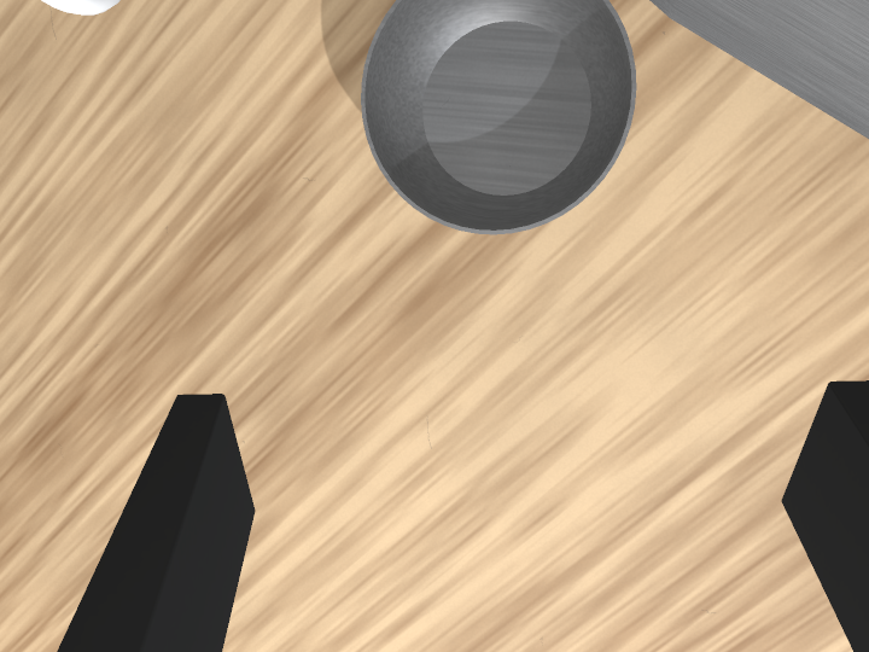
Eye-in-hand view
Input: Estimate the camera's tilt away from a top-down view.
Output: 14 deg
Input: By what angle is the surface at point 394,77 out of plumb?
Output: 23 deg
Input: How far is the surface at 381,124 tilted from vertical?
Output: 12 deg
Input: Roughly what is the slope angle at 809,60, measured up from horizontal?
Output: 90 deg
